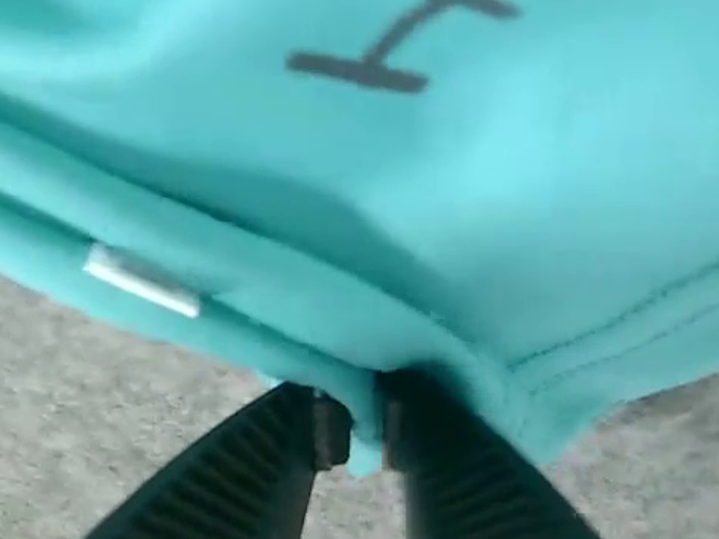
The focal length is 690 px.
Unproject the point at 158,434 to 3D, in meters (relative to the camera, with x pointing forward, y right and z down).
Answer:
(0.151, -0.043, 0.036)

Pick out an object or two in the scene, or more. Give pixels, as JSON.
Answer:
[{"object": "small white tag", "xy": [143, 283]}]

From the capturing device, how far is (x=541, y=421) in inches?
4.80

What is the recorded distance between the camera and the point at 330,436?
0.120 m

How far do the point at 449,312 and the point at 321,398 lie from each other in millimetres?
28

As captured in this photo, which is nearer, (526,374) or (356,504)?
(526,374)

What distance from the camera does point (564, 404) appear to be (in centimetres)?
11.9

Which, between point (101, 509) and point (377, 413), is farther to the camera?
point (101, 509)

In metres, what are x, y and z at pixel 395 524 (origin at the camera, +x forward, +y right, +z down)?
(0.157, 0.008, 0.058)

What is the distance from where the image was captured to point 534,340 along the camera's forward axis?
11.5 centimetres

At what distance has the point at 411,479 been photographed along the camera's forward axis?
0.102m

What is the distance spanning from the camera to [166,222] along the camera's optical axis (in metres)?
0.109

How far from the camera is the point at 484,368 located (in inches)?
4.63

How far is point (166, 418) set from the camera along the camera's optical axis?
0.147 m

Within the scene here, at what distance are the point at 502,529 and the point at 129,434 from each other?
94 mm

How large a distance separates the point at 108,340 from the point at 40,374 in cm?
2.1

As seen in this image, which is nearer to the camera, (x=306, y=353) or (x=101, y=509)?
(x=306, y=353)
